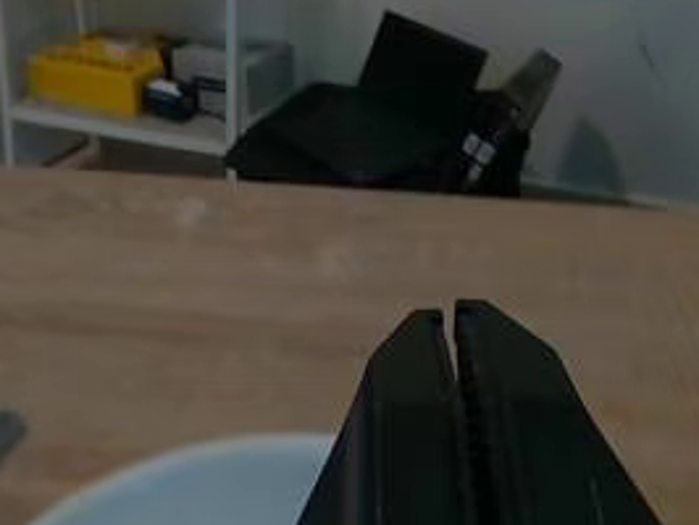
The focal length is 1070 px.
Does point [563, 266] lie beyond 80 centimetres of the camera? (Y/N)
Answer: N
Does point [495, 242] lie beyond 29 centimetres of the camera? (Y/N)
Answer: Y
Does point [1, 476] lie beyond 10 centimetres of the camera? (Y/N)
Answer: Y
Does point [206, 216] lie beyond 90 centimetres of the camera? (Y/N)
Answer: N
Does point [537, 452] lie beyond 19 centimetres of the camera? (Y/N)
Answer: N
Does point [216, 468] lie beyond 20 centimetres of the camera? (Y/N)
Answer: Y
